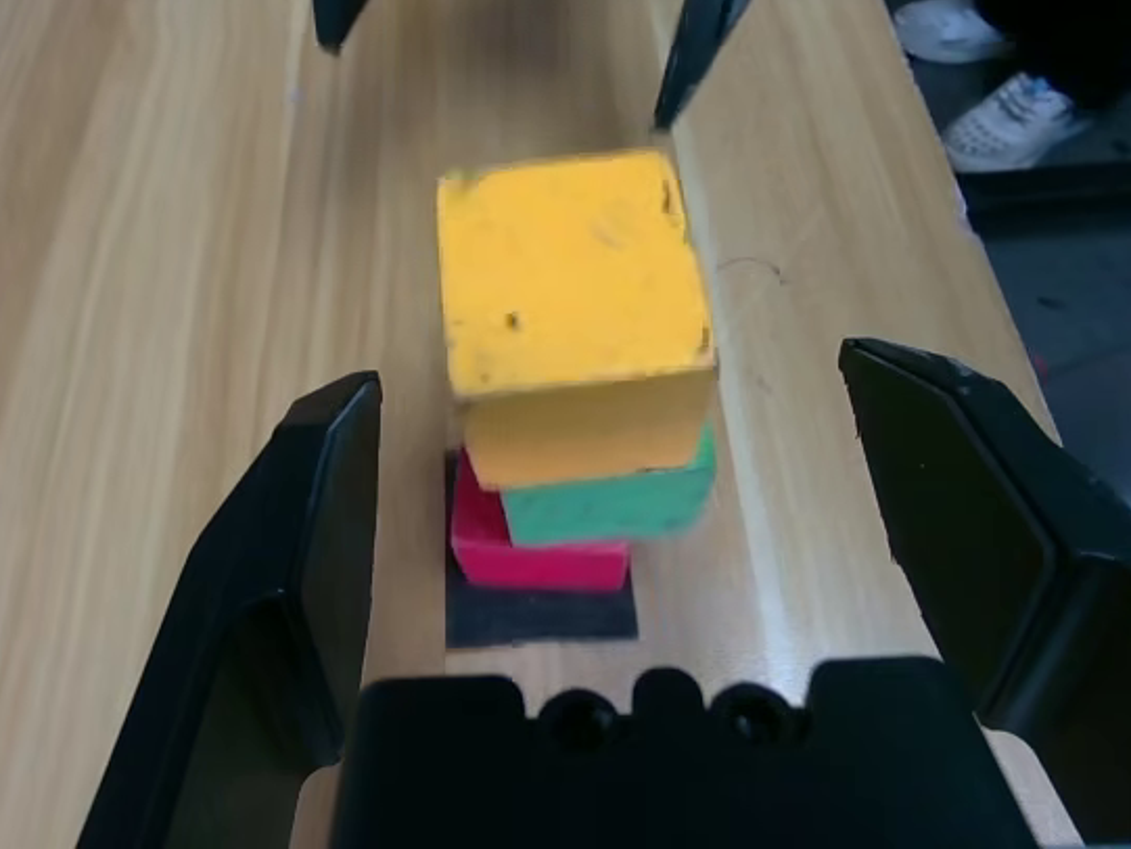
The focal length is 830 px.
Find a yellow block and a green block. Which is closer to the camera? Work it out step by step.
Yellow block: at (575, 304), depth ≈ 11.7 cm
Green block: at (644, 505), depth ≈ 15.9 cm
Depths: 11.7 < 15.9
Closer to the camera: yellow block
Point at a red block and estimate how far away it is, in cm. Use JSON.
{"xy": [492, 561], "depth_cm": 19.3}
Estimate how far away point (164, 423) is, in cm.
24.4
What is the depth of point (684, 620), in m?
0.210
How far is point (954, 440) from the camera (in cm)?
9.2
